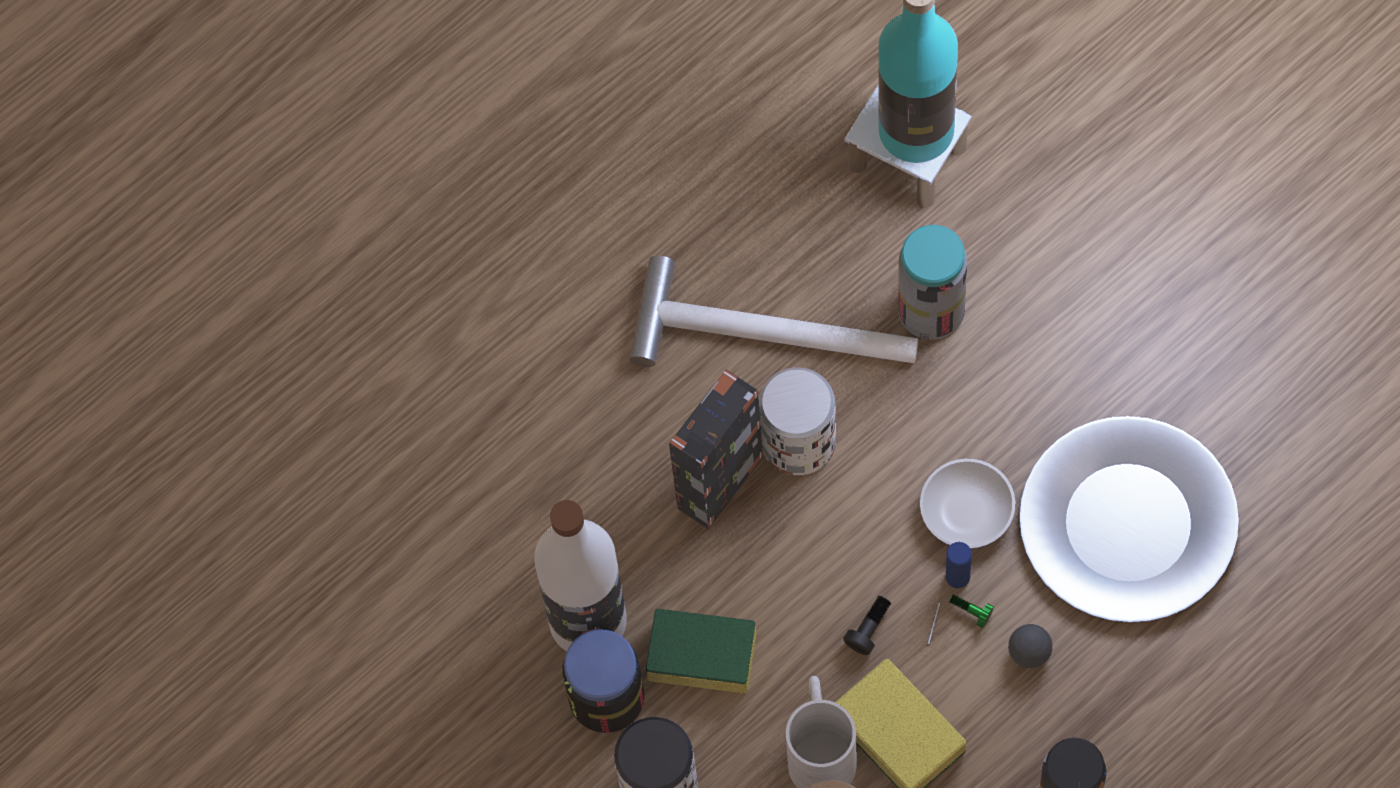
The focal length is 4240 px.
[request] Estimate the true distance between the plate near (x=1129, y=519) and the point at (x=815, y=762).
Options: 0.8 metres | 0.4 metres
[reply] 0.4 metres
[request] How much distance separates the camera from the bottle near (x=578, y=576)?
Options: 3.9 metres | 2.4 metres
[reply] 3.9 metres
[request] What is the distance between the camera and the bolt near (x=973, y=609)?
Options: 1.9 metres | 4.1 metres
[reply] 4.1 metres
